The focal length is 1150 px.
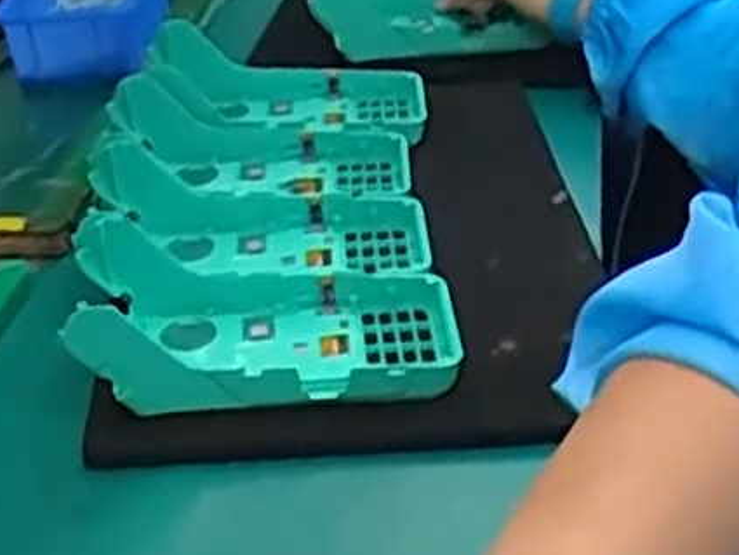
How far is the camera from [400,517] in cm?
47.1

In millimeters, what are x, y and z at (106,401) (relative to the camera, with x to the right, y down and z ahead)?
(-116, 54, 495)

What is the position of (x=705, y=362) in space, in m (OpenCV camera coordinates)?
(0.093, 0.024, 0.330)

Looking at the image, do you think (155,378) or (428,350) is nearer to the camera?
(155,378)

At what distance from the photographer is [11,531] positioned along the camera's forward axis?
1.492 feet

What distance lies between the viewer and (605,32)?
751 mm

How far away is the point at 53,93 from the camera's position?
0.782 metres

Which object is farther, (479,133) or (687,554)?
(479,133)

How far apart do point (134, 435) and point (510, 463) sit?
16.1 centimetres

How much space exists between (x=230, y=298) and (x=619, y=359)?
9.42 inches

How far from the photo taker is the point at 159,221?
1.999ft

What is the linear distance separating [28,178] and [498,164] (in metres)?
0.276

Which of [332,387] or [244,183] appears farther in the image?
[244,183]

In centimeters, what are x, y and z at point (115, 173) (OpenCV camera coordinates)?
(-13.3, -5.5, 59.6)

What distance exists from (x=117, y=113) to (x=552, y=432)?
1.088 feet

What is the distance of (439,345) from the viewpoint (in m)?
0.524

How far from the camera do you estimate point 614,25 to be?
74.7cm

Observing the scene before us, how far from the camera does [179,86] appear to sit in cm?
69.6

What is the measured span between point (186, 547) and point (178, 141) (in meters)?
0.299

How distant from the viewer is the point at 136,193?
1.983 ft

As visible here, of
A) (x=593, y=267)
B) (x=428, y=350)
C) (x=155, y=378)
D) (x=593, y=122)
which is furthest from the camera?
(x=593, y=122)

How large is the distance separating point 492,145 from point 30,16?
1.074ft

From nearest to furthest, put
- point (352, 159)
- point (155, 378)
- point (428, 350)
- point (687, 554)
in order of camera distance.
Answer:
point (687, 554) < point (155, 378) < point (428, 350) < point (352, 159)
